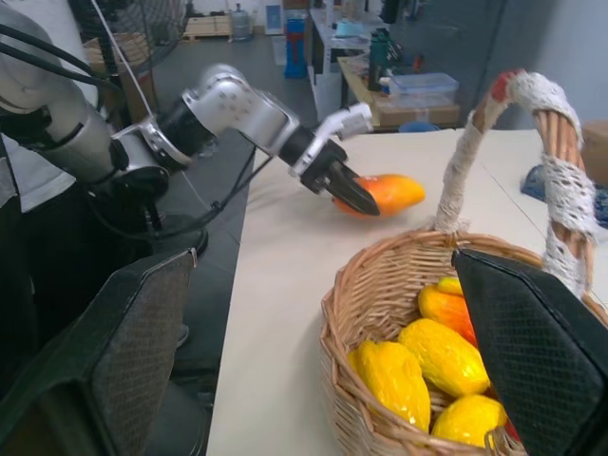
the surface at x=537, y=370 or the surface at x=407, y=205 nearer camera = The surface at x=537, y=370
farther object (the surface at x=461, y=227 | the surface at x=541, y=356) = The surface at x=461, y=227
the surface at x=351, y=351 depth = 29.9 cm
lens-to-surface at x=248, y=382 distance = 32.5 cm
